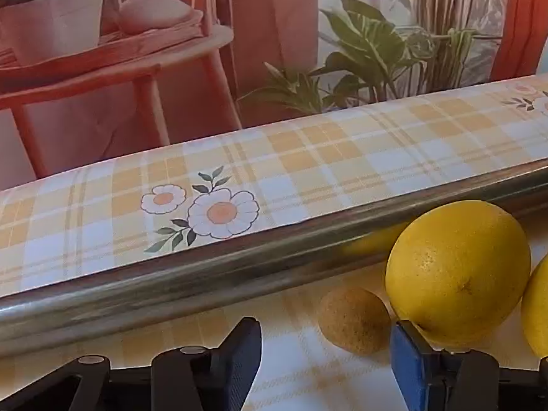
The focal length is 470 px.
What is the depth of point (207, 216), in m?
0.245
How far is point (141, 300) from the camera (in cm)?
18.3
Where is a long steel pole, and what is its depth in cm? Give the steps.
Pixel: (219, 274)
Endpoints: (309, 219), (324, 277)
Size in pixels = √((324 − 309)² + (277 − 219)²) = 60 px
Physical size ≈ 2.6 cm
Distance = focal length × physical size ÷ size in pixels = 470 × 2.6 ÷ 60 = 20.4 cm
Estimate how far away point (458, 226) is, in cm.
16.6
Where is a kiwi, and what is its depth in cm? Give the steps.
Pixel: (354, 319)
Endpoints: (349, 351), (359, 288)
Size in pixels = √((359 − 349)² + (351 − 288)²) = 64 px
Physical size ≈ 2.6 cm
Distance = focal length × physical size ÷ size in pixels = 470 × 2.6 ÷ 64 = 19.1 cm
